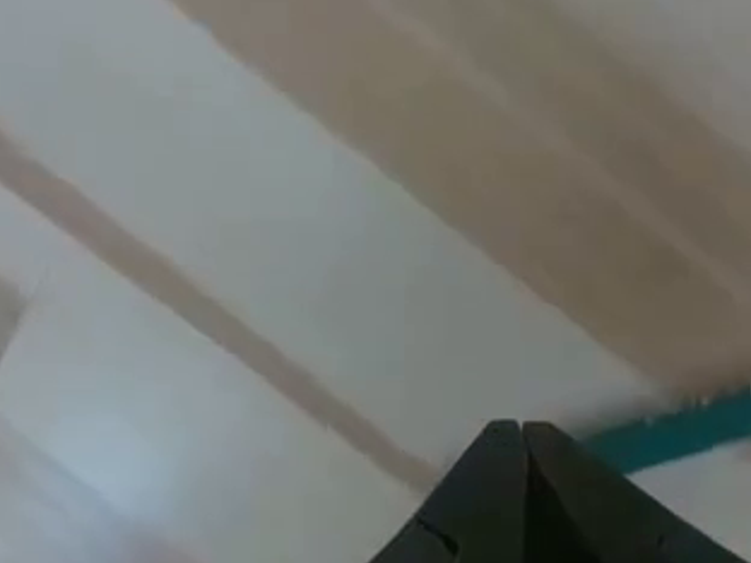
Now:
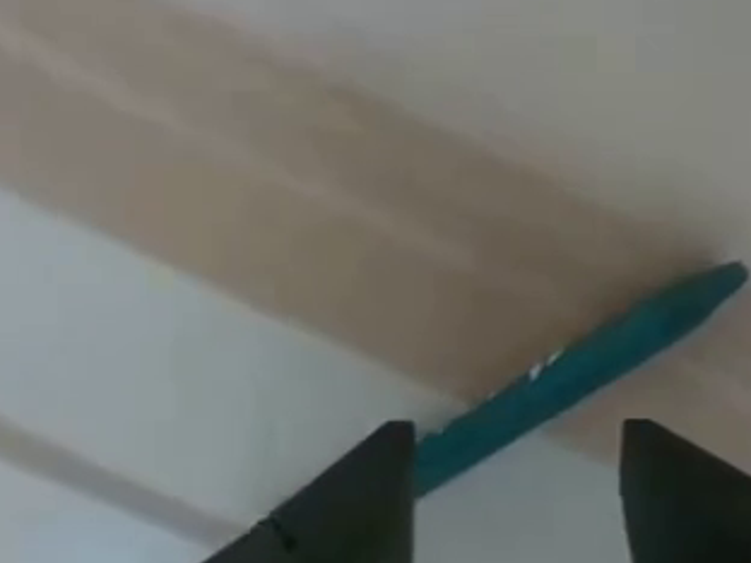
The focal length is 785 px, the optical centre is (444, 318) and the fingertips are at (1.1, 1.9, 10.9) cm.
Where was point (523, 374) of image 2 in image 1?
[743, 388]
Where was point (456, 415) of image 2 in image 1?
[663, 412]
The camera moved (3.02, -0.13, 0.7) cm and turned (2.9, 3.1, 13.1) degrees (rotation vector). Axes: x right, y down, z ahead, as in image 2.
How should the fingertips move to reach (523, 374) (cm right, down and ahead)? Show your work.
In image 1: (743, 388)
Lens distortion: small
Without the rotation = (743, 388) rotated by (-2.9, -3.1, -13.1) degrees = (709, 362)
Parallax in x = 709 - 523 = 186 px
Pixels from centre = 709 - 444 = 265 px
Depth = (focal length * move right - pixels from centre * move ahead) / parallax = (785 * 3.02 - 265 * 0.7) / 186 = (2370.7 - 185.5) / 186 = 2185.2 / 186 = 11.7 cm
Right of the camera = (x - centre x) * depth / focal length = (523 - 444) * 11.7 / 785 = 1.2 cm
Down from the camera = (y - centre y) * depth / focal length = (374 - 318) * 11.7 / 785 = 0.8 cm
From the fingertips = (right, down, depth) - fingertips = (1.2, 0.8, 11.7) - (1.1, 1.9, 10.9) = (0.1, -1.1, 0.8) cm
Would closing now pinch that exact spot? maybe
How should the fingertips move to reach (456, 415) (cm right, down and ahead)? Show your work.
In image 1: (663, 412)
Lens distortion: small
Without the rotation = (663, 412) rotated by (-2.9, -3.1, -13.1) degrees = (639, 404)
Parallax in x = 639 - 456 = 183 px
Pixels from centre = 639 - 444 = 195 px
Depth = (focal length * move right - pixels from centre * move ahead) / parallax = (785 * 3.02 - 195 * 0.7) / 183 = (2370.7 - 136.5) / 183 = 2234.2 / 183 = 12.2 cm
Right of the camera = (x - centre x) * depth / focal length = (456 - 444) * 12.2 / 785 = 0.2 cm
Down from the camera = (y - centre y) * depth / focal length = (415 - 318) * 12.2 / 785 = 1.5 cm
From the fingertips = (right, down, depth) - fingertips = (0.2, 1.5, 12.2) - (1.1, 1.9, 10.9) = (-0.9, -0.4, 1.3) cm
Would closing now pinch that exact spot? maybe
